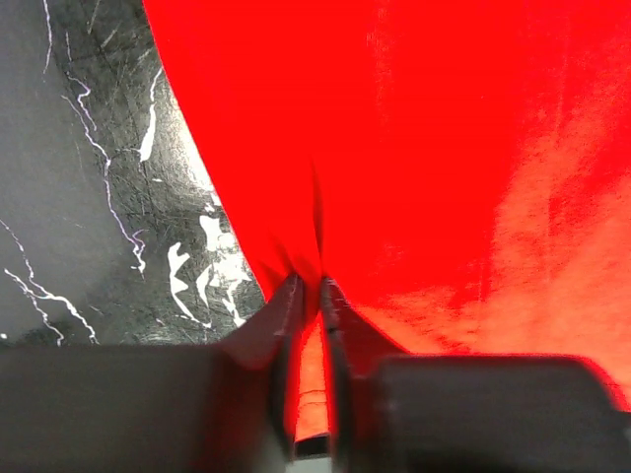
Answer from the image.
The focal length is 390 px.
**Judging from the image, how far is the spot at (24, 22) from the spot at (314, 82)? In cm, please.**
8.8 cm.

**Judging from the image, how far is the spot at (499, 88) from the spot at (347, 314)? In cm, please.**
8.4 cm.

**Judging from the image, how far is the spot at (168, 162) from the spot at (162, 205)? In cm, please.**
1.7 cm.

**Tell me: the spot at (162, 205) or the spot at (347, 314), which is nearer the camera?**
The spot at (347, 314).

**What depth does the camera see the spot at (502, 309) at? In cm, please.**
15.4 cm.

